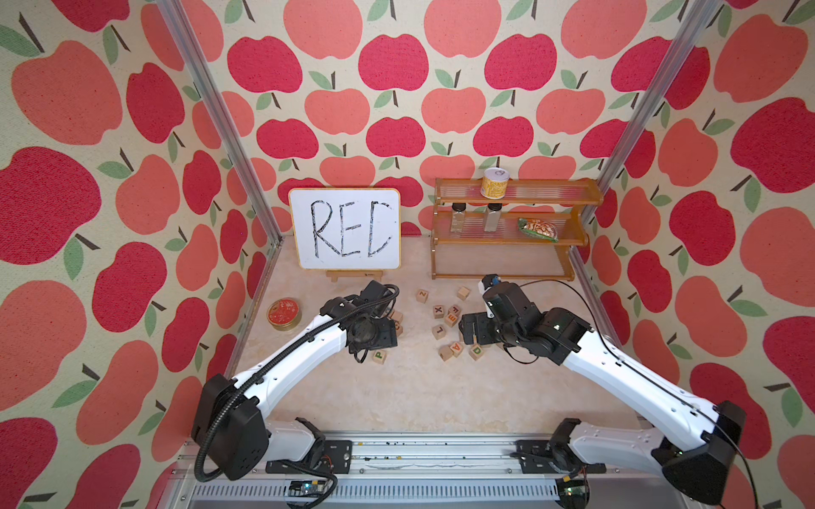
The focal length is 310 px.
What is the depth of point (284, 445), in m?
0.556
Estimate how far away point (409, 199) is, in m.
1.130
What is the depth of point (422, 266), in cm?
115.0
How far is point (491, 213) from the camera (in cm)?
96.8
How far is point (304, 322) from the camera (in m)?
0.984
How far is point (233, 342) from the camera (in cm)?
99.5
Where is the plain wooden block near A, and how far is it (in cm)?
(445, 353), 90.9 cm
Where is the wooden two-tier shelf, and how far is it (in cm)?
(538, 211), 116.3 cm
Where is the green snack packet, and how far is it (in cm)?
(542, 229), 96.4 cm
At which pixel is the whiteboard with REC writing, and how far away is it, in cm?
(338, 228), 100.5 cm
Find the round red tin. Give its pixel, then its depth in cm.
(284, 312), 96.8 cm
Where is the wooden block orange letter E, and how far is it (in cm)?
(451, 319), 96.4 cm
